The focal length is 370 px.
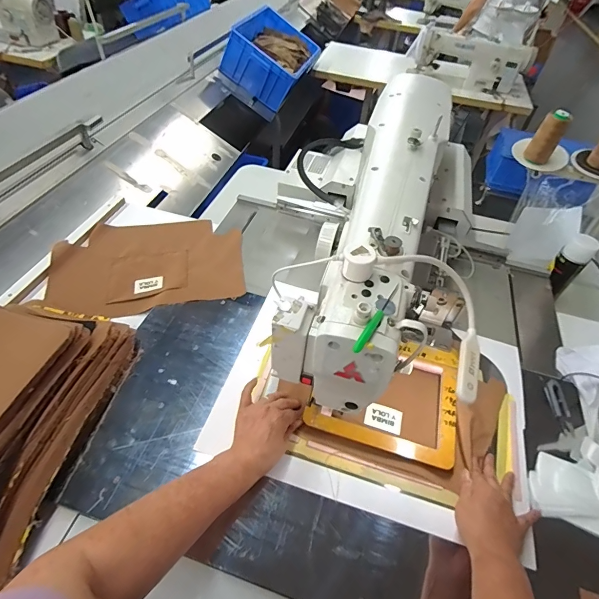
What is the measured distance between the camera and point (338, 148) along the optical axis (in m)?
1.063

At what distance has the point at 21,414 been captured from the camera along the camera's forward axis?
492mm

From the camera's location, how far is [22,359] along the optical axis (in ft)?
1.679

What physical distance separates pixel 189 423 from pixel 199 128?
55.44 inches

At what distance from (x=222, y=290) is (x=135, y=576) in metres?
0.510

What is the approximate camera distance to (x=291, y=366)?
489 millimetres

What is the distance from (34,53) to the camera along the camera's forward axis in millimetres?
1850

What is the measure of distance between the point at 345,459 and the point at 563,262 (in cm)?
72.9

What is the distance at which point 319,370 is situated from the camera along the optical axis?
1.519ft

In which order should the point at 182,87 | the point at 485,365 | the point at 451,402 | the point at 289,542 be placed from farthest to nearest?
the point at 182,87, the point at 485,365, the point at 451,402, the point at 289,542

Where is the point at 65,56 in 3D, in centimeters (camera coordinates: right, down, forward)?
(-120.1, -124.6, 190.6)

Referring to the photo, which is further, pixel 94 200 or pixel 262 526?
pixel 94 200

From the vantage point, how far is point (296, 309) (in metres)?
0.441

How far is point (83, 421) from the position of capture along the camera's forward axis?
1.832ft

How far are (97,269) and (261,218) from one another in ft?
1.334

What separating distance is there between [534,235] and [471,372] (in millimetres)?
682

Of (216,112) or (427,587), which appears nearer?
(427,587)

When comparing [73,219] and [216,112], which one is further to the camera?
[216,112]

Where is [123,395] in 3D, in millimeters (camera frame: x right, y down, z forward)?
(-294, 160, 621)

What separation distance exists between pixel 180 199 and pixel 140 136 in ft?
0.886

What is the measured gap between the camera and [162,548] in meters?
0.385

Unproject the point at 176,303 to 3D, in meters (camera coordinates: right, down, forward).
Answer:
(-0.249, 0.007, 0.752)

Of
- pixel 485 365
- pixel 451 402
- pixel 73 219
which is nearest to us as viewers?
pixel 451 402
